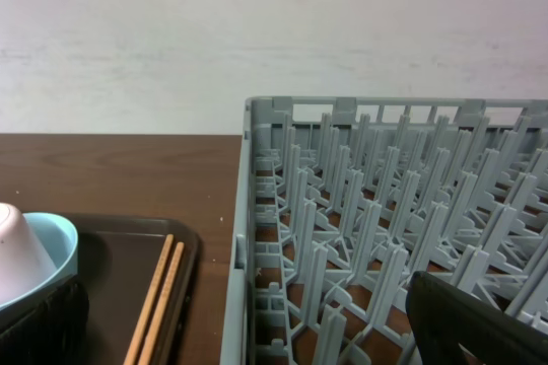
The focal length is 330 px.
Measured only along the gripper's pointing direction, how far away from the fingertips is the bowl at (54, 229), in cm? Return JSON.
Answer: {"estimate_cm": 19.5}
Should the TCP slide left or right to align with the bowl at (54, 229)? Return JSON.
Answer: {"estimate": "left"}
